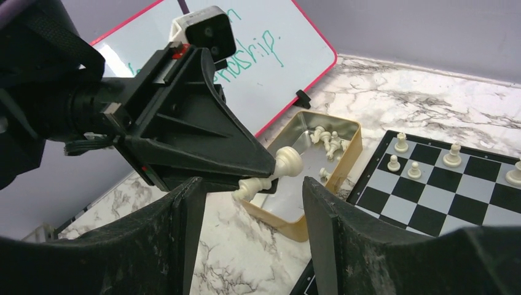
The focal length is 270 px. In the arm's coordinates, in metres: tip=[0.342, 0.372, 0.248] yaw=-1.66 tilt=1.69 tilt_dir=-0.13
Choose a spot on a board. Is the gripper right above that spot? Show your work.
Board: pixel (284, 55)
Going straight down, the gripper lands at: (252, 182)
Offset right in the image ≈ 0.016 m
Offset up in the image ≈ 0.420 m
Image right, in the arm's axes = (cos(yaw), sin(yaw)) = (cos(-1.66), sin(-1.66)) = (-0.089, -0.996)
Image up, in the arm's axes = (-sin(yaw), cos(yaw)) = (0.996, -0.089)
Move = offset right * image right + offset up * image up = 0.016 * (-0.089, -0.996) + 0.420 * (0.996, -0.089) = (0.417, -0.053) m
New position = tip + move = (0.342, 0.372) + (0.417, -0.053) = (0.759, 0.319) m
Distance to move = sqrt(0.417^2 + (-0.053)^2) = 0.420 m
Lined up (within 0.02 m)? 0.420 >= 0.02, so no
